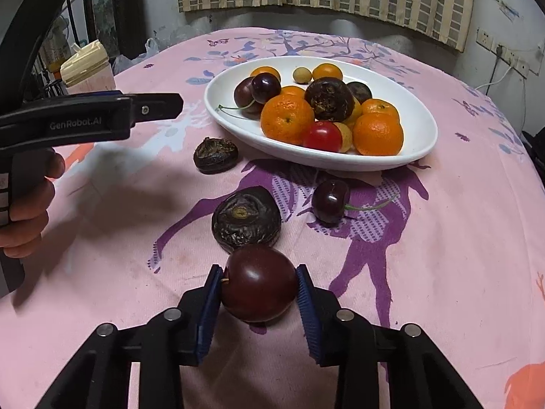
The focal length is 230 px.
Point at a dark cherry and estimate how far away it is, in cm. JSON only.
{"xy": [259, 288], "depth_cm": 10.2}
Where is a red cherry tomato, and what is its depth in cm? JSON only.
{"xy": [324, 136], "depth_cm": 15.3}
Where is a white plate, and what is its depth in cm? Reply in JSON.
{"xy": [420, 129], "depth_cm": 19.3}
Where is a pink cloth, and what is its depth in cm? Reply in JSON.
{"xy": [452, 232], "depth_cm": 14.1}
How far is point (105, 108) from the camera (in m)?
0.081
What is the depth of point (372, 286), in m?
0.126
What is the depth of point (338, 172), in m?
0.182
